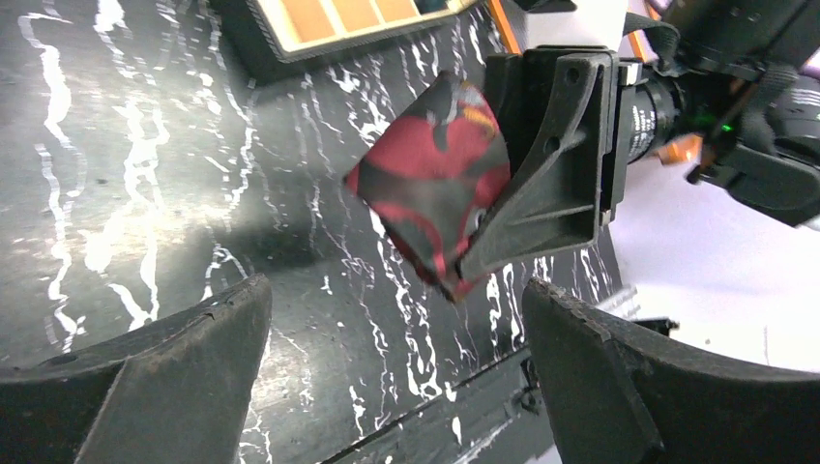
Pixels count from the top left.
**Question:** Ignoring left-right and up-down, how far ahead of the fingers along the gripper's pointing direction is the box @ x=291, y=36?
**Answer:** Around 23.4 cm forward.

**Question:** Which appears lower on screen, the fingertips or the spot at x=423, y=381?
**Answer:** In the frame, the spot at x=423, y=381 appears lower than the fingertips.

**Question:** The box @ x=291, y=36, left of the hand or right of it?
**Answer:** Should be left.

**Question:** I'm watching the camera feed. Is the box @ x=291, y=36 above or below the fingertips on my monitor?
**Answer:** In the photo, the box @ x=291, y=36 is above the fingertips.

